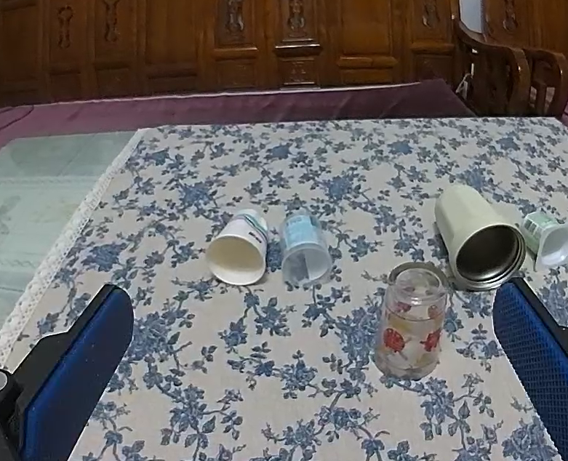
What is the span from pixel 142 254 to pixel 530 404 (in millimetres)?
501

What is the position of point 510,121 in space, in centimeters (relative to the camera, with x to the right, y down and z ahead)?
(51.9, -23.6, 90.6)

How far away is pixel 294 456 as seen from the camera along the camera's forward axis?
35.0 cm

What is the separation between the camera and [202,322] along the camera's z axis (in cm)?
49.2

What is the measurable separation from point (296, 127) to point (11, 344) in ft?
2.268

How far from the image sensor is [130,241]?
0.619 m

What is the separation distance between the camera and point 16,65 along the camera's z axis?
1564 millimetres

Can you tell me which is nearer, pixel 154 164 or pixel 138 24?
pixel 154 164

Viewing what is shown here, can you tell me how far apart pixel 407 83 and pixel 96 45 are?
47.02 inches

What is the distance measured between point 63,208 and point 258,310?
0.420 m

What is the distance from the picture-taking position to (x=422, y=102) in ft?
4.312

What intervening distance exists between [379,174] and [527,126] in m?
0.424

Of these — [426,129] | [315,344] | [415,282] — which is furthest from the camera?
[426,129]

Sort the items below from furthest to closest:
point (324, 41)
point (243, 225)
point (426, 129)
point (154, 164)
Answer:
point (324, 41) > point (426, 129) > point (154, 164) > point (243, 225)

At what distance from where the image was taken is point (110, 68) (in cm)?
154.9

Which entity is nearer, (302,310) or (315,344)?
(315,344)

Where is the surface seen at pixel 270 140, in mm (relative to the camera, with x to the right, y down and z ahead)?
(-27, -177, 874)

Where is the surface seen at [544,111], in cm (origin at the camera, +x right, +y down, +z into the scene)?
(75.0, -32.1, 109.8)

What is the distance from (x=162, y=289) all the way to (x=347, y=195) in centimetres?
32.0

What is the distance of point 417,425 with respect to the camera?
0.364m

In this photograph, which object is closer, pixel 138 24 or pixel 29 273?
pixel 29 273

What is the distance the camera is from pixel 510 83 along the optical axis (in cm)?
98.6

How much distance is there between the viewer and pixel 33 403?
0.072m
